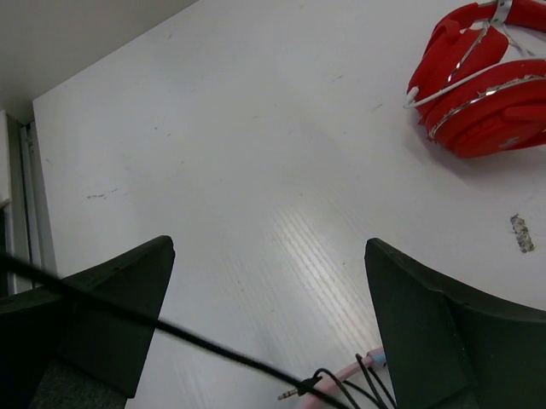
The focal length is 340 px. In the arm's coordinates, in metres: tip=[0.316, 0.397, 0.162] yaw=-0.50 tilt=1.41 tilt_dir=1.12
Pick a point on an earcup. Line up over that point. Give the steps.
Earcup: pixel (488, 127)
Spot straight below the gripper: (317, 313)
Offset right in the picture ≈ 0.141 m
Offset up in the picture ≈ 0.113 m
Picture right, in the arm's axes = (cos(yaw), sin(yaw)) = (cos(-0.50), sin(-0.50)) = (0.878, -0.479)
Picture up, in the arm's axes = (-sin(yaw), cos(yaw)) = (0.479, 0.878)
Move = offset right × picture right + offset up × picture up = 0.141 × (0.878, -0.479) + 0.113 × (0.479, 0.878) = (0.178, 0.032) m
Goal = tip + move = (0.316, 0.397) + (0.178, 0.032) = (0.494, 0.429) m
Length of the move = √(0.178² + 0.032²) = 0.181 m
Lined up already (within 0.02 m)? 0.181 ≥ 0.02, so no
